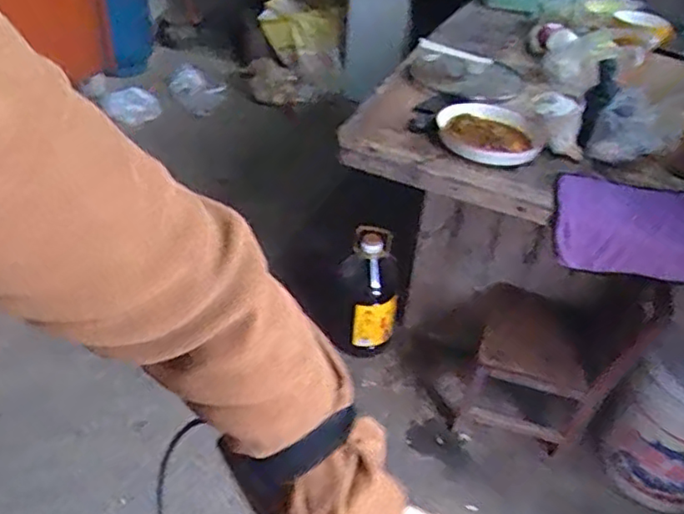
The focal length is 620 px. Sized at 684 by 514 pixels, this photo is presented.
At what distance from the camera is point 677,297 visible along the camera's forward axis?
1.08 metres

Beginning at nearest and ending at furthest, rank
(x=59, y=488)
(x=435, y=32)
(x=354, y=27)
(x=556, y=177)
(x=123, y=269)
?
(x=123, y=269), (x=556, y=177), (x=59, y=488), (x=435, y=32), (x=354, y=27)

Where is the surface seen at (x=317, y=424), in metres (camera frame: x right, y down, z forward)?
(-0.015, 0.105, 0.390)

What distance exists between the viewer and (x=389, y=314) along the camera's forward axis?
1490 mm

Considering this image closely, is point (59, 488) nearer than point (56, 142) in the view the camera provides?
No

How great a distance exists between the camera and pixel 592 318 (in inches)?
49.23

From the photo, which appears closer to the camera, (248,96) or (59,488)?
(59,488)

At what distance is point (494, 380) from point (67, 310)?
1250mm

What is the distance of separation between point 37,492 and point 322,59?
6.700 ft

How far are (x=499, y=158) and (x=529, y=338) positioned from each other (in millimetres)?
498

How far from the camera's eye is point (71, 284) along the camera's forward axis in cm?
29.0

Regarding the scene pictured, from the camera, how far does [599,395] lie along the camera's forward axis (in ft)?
4.08

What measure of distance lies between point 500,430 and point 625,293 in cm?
43.4

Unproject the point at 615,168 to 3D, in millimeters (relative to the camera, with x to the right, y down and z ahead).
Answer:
(502, -162, 1122)

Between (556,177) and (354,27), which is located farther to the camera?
(354,27)

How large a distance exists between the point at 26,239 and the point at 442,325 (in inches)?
53.40

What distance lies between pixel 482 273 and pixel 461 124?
16.46 inches

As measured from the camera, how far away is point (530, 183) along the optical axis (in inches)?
41.64

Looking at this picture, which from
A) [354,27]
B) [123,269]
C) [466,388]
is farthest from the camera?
[354,27]

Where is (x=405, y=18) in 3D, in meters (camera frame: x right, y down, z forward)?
(0.258, -0.953, 2.506)

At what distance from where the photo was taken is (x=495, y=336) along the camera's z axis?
1418mm

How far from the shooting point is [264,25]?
2.78m

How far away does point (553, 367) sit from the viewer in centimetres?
131.2
